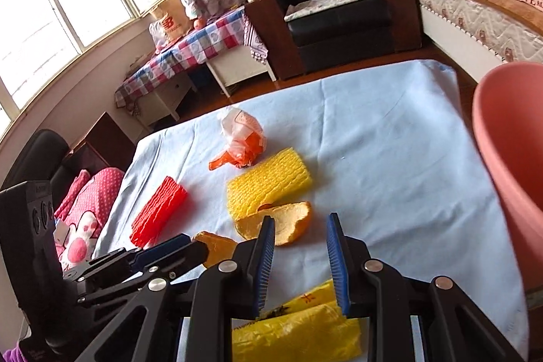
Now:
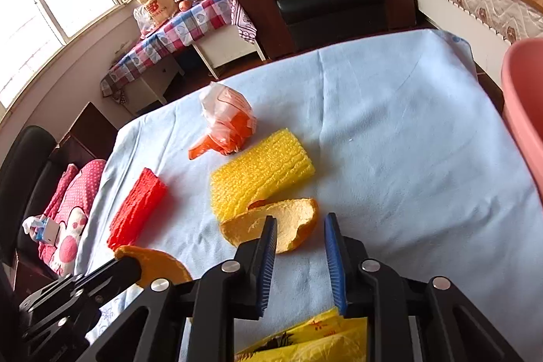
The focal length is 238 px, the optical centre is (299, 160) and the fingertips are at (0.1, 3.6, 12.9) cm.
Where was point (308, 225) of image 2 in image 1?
[303, 221]
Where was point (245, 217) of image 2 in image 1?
[255, 216]
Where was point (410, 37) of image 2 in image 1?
[399, 68]
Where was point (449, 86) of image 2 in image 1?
[429, 112]
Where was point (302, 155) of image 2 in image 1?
[302, 169]
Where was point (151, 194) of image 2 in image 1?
[173, 198]
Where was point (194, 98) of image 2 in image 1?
[212, 118]
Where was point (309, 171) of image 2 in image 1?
[307, 181]
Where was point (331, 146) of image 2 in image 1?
[327, 162]
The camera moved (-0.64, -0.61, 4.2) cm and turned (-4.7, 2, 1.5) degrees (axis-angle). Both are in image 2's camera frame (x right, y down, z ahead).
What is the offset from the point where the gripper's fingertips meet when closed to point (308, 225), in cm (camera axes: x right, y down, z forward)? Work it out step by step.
Same point in image 1: (303, 221)
Lens distortion: small
Without the rotation = (303, 221) rotated by (4.7, -2, -1.5) degrees = (296, 201)
Disparity in y = 201 - 225 = -24 px
Pixels from centre = 201 - 160 = 41 px
Depth = (focal length * move down - pixels from centre * move ahead) / disparity = (238 * (-0.61) - 41 * 4.2) / (-24) = (-145.18 - 172.2) / (-24) = -317.38 / (-24) = 13.2 cm
Right of the camera = (x - centre x) * depth / focal length = (308 - 299) * 13.2 / 238 = 0.5 cm
Down from the camera = (y - centre y) * depth / focal length = (225 - 160) * 13.2 / 238 = 3.6 cm
From the fingertips = (right, down, depth) - fingertips = (0.5, 3.6, 13.2) - (0.1, 3.6, 12.9) = (0.4, 0.0, 0.3) cm
Between the fingers? yes
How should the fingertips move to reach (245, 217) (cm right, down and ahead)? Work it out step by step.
Same point in image 1: (255, 216)
Lens distortion: small
Without the rotation = (255, 216) rotated by (4.7, -2, -1.5) degrees = (248, 197)
Disparity in y = 197 - 217 = -20 px
Pixels from centre = 197 - 160 = 37 px
Depth = (focal length * move down - pixels from centre * move ahead) / disparity = (238 * (-0.61) - 37 * 4.2) / (-20) = (-145.18 - 155.4) / (-20) = -300.58 / (-20) = 15.0 cm
Right of the camera = (x - centre x) * depth / focal length = (245 - 299) * 15.0 / 238 = -3.4 cm
Down from the camera = (y - centre y) * depth / focal length = (217 - 160) * 15.0 / 238 = 3.6 cm
From the fingertips = (right, down, depth) - fingertips = (-3.4, 3.6, 15.0) - (0.1, 3.6, 12.9) = (-3.5, 0.0, 2.1) cm
Between the fingers? no
